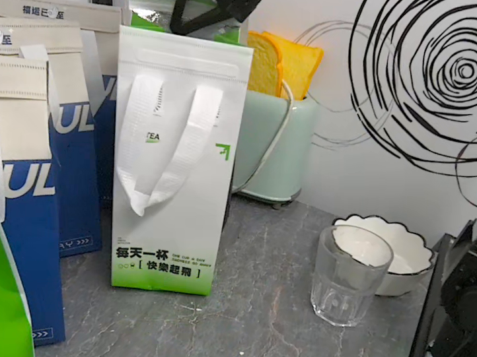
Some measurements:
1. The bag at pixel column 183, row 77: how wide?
roughly 11.9 centimeters
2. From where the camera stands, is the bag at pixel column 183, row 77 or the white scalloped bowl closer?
the bag
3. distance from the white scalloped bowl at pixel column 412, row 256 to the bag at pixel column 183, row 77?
roughly 37.8 centimeters
